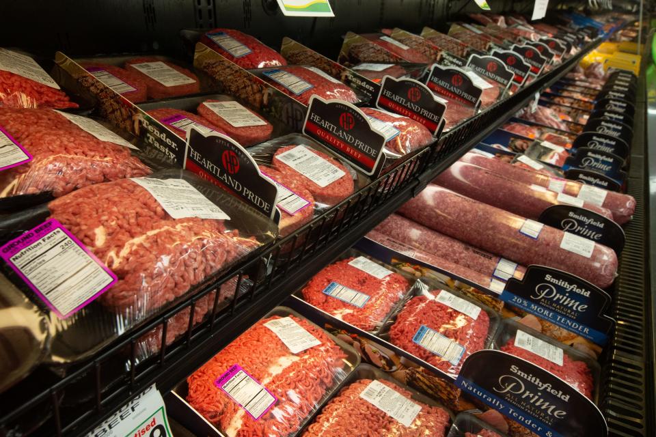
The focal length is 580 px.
<question>Please tell me the depth of the black product tag at <562, 301> as seen from the camera. In cm, please. Leave out the unit.</question>
<answer>72.3</answer>
<question>Please tell me the depth of the packaged ground beef at <357, 290> as seen from the camera. In cm, please. Leave out the unit.</question>
<answer>75.7</answer>
<question>Please tell me the depth of the plastic-wrapped meat package at <512, 235> as seen from the camera. In cm, please. Leave out the unit.</question>
<answer>82.8</answer>
<question>Please tell me the depth of the surface at <111, 170> as seen from the camera. In cm, please. Leave out the unit.</question>
<answer>49.3</answer>
<question>Please tell me the depth of the surface at <260, 187> as seen from the camera. In cm, please. Leave out the unit.</question>
<answer>48.3</answer>
